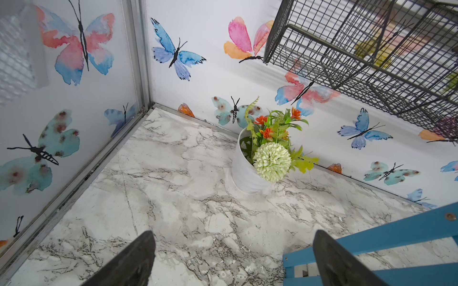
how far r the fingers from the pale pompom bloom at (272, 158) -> About 19.0 cm.
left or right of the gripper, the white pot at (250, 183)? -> For the white pot at (250, 183), it's right.
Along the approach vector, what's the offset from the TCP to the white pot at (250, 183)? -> 21.5 cm.
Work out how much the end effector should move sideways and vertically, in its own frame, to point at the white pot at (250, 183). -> Move 4.2 cm right and 13.8 cm down.
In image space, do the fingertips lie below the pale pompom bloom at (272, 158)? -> Yes.
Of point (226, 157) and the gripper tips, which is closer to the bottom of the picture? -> The gripper tips are nearer the bottom of the picture than point (226, 157).
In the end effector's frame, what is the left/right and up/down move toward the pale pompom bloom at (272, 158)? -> Shift 7.0 cm right and 5.2 cm down.
